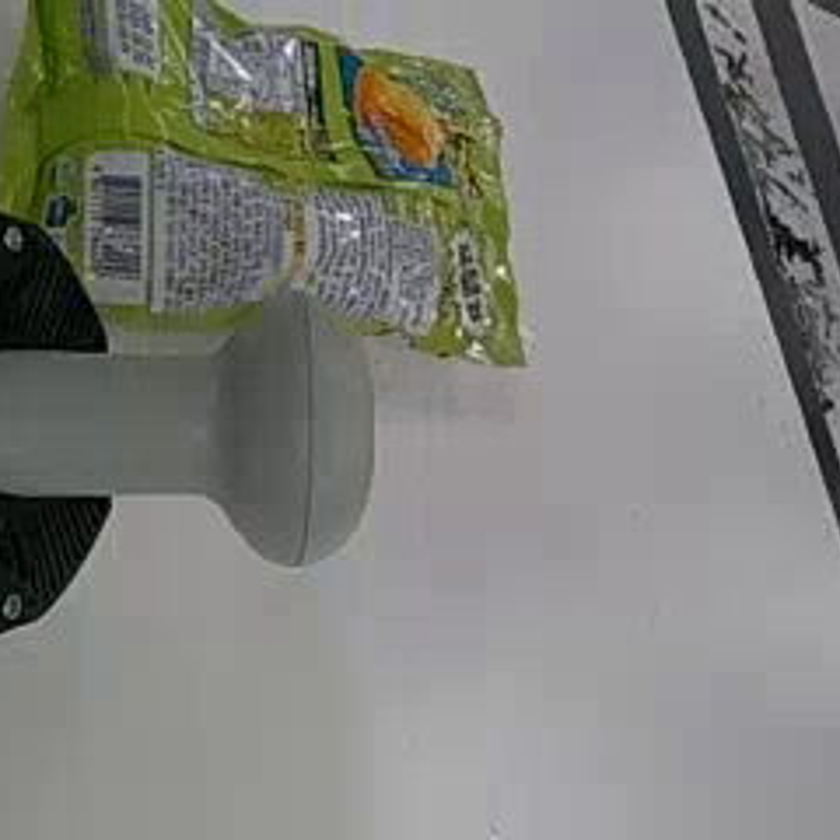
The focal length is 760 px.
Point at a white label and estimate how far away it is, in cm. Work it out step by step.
Location: (117, 201)
Edge pixels: (117, 152), (117, 302)
Size in pixels = 302 - 152 = 150 px
Physical size ≈ 5.3 cm
Depth = focal length * physical size / size in pixels = 760 * 5.3 / 150 = 26.9 cm
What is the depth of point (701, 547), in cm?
45.9
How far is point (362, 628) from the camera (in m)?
0.320
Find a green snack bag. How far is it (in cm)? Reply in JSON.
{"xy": [236, 159], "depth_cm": 29.0}
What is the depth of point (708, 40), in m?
2.389
